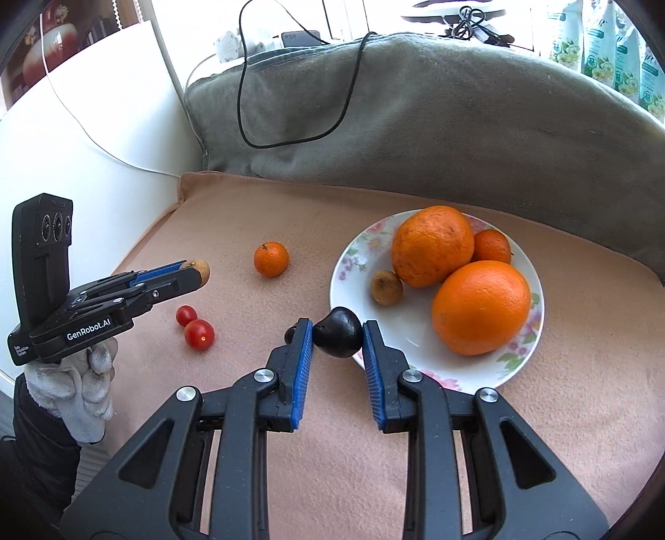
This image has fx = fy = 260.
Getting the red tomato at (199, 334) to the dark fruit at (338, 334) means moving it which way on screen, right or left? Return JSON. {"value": "right"}
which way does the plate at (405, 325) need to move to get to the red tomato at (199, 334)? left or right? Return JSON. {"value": "left"}
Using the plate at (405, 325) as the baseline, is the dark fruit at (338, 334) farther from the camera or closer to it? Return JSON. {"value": "closer"}
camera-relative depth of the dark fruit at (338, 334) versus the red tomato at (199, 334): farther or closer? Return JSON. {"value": "closer"}
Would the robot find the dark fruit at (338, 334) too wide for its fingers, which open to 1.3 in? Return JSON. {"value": false}
